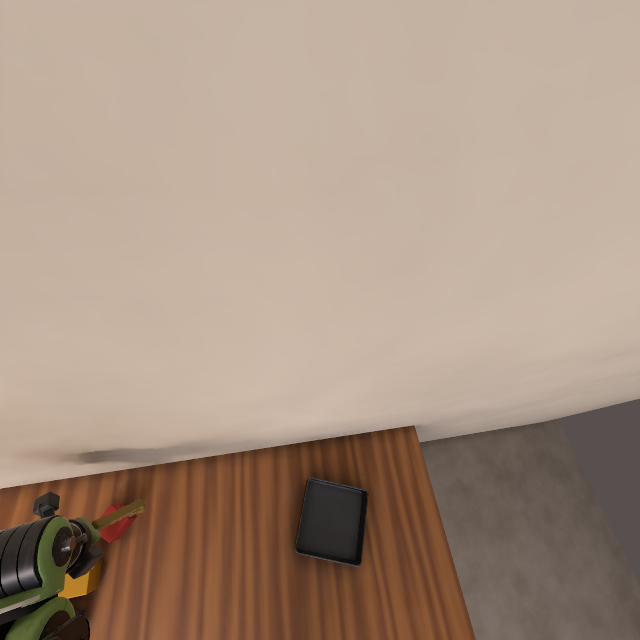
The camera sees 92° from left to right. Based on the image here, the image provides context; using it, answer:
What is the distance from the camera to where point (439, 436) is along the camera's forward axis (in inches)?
60.62

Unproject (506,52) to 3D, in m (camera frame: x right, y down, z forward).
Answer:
(0.050, -0.072, 0.083)

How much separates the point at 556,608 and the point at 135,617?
1866mm

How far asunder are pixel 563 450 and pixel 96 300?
2413mm

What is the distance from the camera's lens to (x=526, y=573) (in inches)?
59.35

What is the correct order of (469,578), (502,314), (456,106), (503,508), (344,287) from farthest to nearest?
(503,508) > (469,578) > (502,314) > (344,287) > (456,106)

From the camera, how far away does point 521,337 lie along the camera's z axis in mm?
310

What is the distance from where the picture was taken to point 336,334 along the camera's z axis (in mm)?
231

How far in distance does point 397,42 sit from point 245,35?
0.122 feet

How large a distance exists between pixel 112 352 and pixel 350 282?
159 millimetres

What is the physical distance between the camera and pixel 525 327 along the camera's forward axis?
0.285 metres

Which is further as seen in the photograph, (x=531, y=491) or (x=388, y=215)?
(x=531, y=491)

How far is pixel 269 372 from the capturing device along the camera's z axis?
0.283 m

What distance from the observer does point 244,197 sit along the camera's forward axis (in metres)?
0.111

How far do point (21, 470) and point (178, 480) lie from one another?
29.9 cm

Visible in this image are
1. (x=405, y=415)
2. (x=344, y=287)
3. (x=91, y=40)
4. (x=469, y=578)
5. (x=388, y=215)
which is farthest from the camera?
(x=469, y=578)

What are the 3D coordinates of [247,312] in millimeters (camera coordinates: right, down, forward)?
(-43, -4, 182)

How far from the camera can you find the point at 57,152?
0.088 m

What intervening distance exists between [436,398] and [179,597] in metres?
0.666

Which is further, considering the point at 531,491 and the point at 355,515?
the point at 531,491

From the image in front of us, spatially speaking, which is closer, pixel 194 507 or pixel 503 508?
pixel 194 507

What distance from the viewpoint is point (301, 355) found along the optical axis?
25.8cm

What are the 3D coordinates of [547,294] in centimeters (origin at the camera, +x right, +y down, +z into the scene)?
(16.7, -1.9, 22.8)
